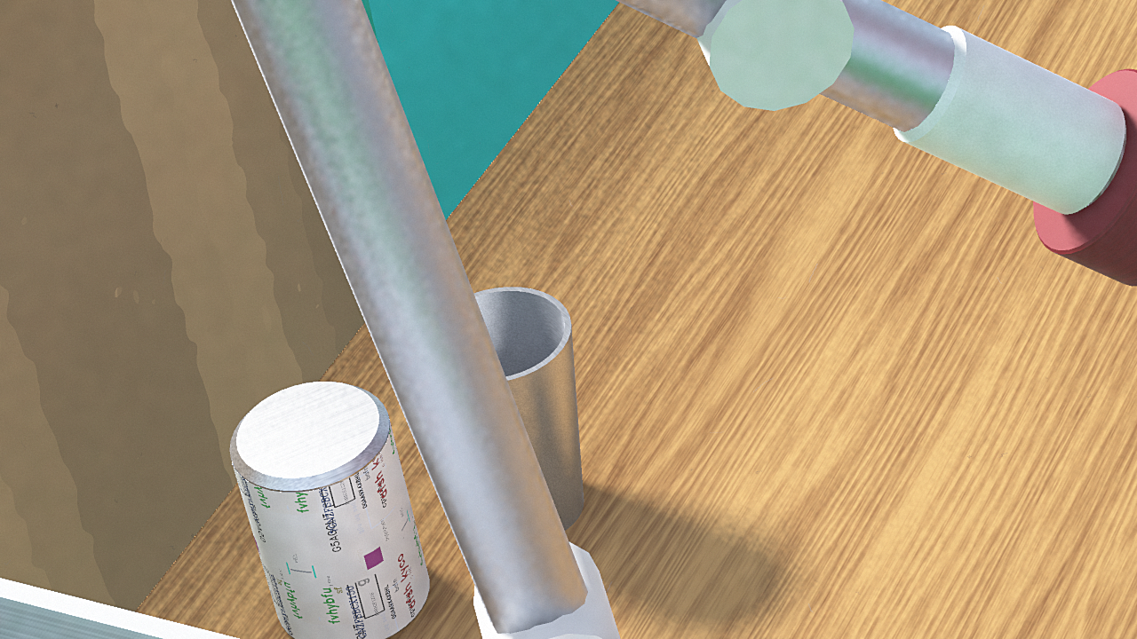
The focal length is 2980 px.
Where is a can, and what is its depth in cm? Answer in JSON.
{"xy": [330, 512], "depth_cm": 133.8}
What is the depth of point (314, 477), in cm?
132.8
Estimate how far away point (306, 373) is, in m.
2.10
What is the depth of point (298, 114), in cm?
100.2
